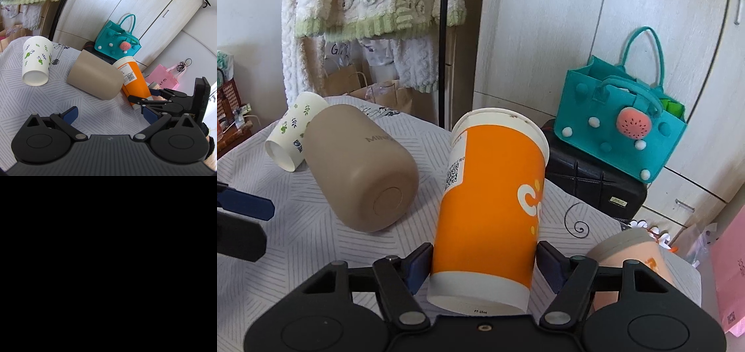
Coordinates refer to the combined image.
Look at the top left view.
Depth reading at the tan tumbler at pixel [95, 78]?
17.9 cm
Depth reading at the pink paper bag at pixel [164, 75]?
83.2 cm
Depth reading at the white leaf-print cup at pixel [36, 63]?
12.7 cm
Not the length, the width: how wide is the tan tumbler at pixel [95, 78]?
7.1 cm
